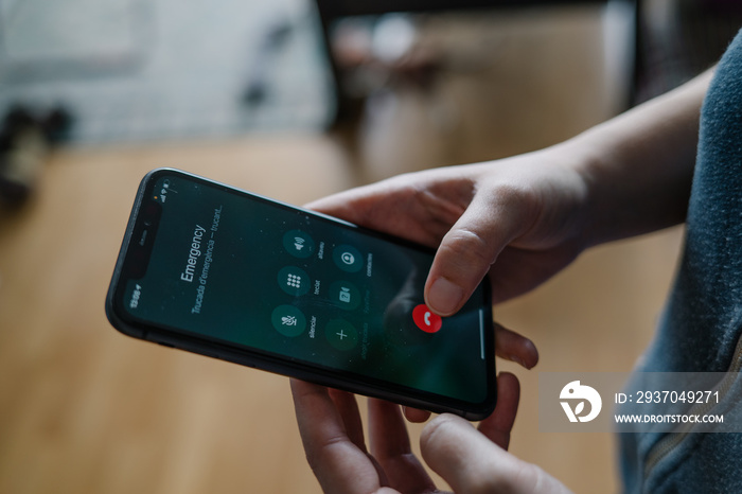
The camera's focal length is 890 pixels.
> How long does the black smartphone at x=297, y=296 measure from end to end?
14.0 cm.
